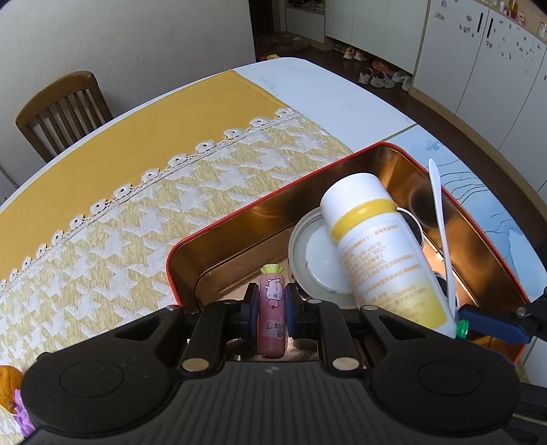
the surface at (63, 246) distance to camera	21.9 cm
farther item, the surface at (213, 176) vs the surface at (199, 343)	The surface at (213, 176)
nearer of the surface at (440, 388) and the surface at (445, 264)	The surface at (440, 388)
the surface at (425, 367) distance to camera	5.2 cm
the surface at (281, 410) range from camera	4.5 cm
